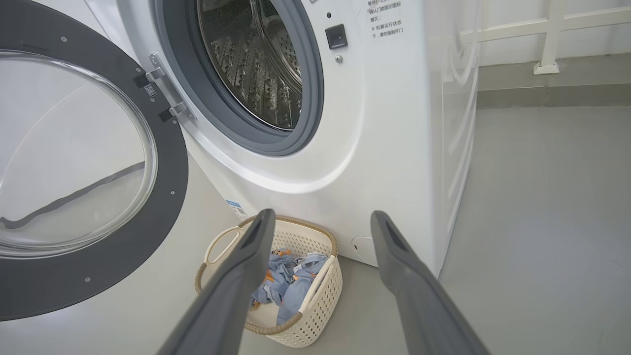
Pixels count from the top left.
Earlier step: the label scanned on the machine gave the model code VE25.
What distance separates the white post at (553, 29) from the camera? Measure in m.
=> 0.721
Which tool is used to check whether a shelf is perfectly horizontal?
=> A spirit level
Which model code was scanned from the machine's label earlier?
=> VE25
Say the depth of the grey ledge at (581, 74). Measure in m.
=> 0.717
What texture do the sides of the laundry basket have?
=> Rows of small holes
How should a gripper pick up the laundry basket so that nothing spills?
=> Grip it firmly by the rim or handle and lift it slowly, keeping it level.
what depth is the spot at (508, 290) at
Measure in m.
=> 0.412
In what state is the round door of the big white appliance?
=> Wide open
